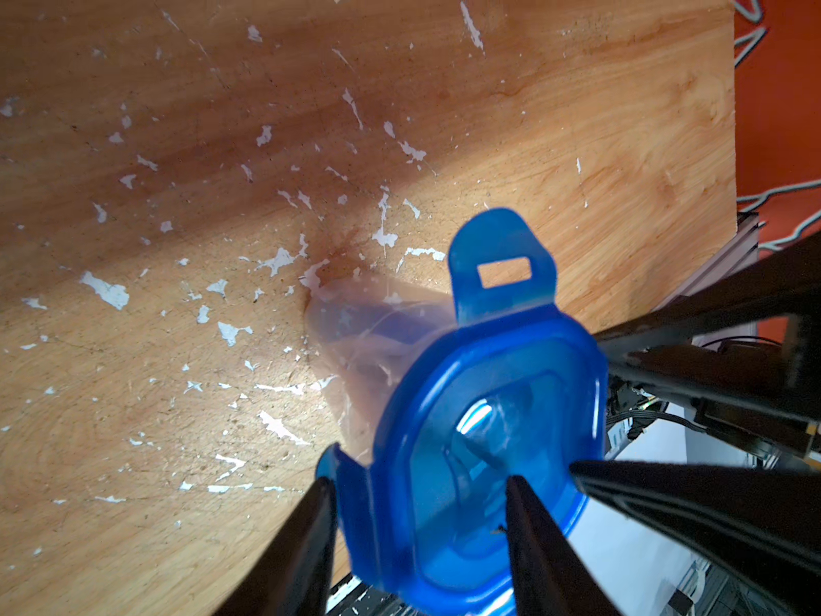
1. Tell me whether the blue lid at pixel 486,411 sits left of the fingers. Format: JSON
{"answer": false}
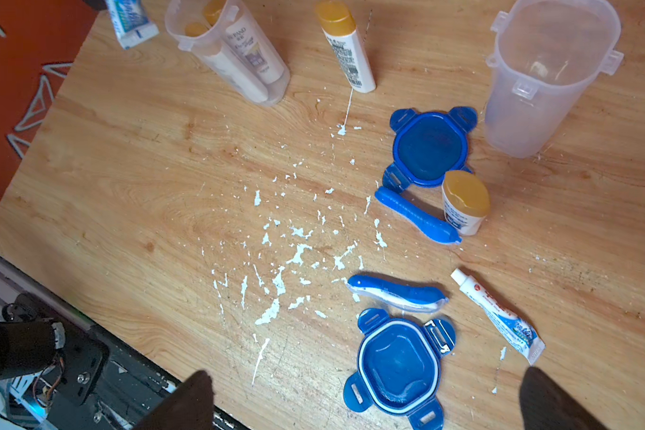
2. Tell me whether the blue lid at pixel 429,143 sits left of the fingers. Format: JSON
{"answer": false}
